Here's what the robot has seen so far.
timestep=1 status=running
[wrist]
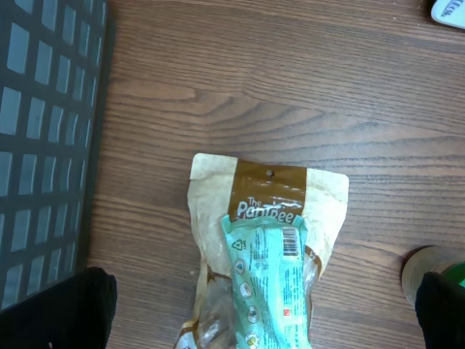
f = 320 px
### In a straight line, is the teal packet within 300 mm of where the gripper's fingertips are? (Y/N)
Y

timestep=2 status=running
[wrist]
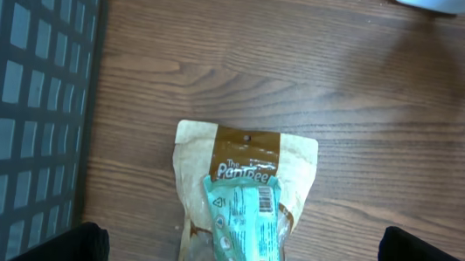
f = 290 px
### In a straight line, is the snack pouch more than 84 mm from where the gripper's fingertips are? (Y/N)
Y

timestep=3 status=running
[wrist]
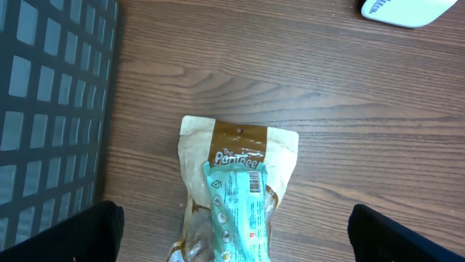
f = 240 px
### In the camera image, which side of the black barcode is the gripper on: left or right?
left

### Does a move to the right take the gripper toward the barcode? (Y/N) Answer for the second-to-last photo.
Y

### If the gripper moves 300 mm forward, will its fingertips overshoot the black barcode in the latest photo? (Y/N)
Y

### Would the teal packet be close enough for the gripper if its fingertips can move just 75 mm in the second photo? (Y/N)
N

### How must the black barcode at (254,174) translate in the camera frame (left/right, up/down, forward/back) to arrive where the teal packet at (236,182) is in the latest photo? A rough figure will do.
left: 21 mm; down: 7 mm; back: 9 mm

